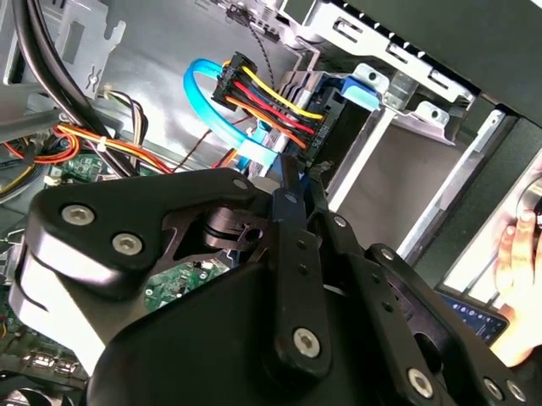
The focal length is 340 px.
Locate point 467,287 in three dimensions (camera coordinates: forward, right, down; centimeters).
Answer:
(39.7, 23.6, 10.3)

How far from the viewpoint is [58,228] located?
6.4cm

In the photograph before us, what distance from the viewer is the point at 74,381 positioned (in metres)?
0.339

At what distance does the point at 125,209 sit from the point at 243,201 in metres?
0.041

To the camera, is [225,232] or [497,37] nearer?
[225,232]

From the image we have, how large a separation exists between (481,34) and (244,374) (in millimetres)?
150

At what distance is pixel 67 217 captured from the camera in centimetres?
6.8

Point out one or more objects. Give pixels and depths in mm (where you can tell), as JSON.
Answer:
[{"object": "light blue data cable", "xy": [204, 101]}, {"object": "phone", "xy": [474, 315], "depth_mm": 400}]

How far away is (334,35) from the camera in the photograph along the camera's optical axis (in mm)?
132

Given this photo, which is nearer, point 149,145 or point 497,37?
point 497,37

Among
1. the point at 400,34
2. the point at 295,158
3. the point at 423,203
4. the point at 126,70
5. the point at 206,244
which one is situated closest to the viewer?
the point at 206,244

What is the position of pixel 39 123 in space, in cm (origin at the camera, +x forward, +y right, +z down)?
(23.7, -16.5, -5.5)

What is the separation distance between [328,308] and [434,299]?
0.041m

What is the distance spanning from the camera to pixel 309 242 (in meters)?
0.096

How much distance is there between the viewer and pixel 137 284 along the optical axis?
6.9 cm

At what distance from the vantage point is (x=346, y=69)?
17.2cm

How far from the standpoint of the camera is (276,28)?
23.5cm
